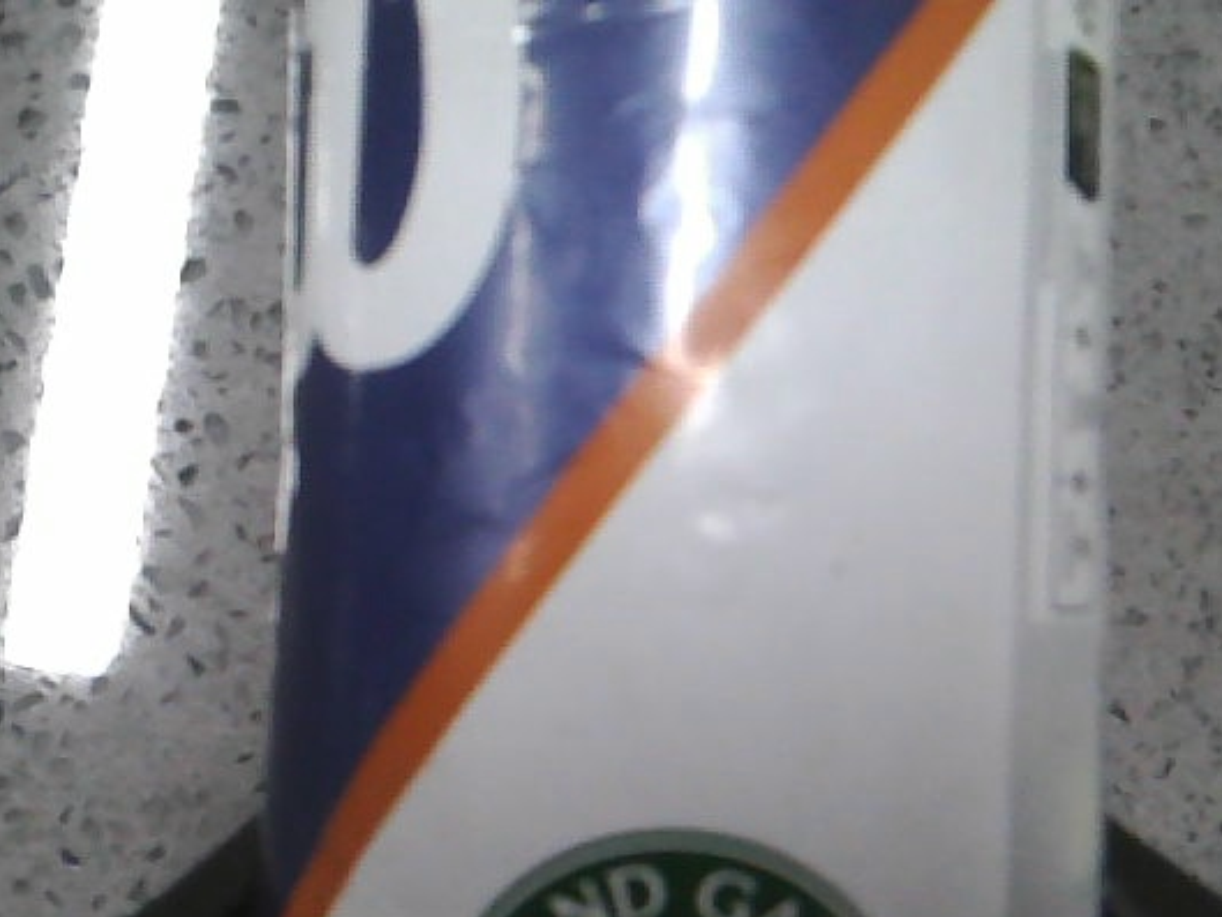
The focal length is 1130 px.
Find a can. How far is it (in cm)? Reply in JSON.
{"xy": [691, 580], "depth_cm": 6.1}
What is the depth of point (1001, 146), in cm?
6.5
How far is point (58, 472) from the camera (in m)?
0.118
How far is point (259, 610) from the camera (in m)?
0.122
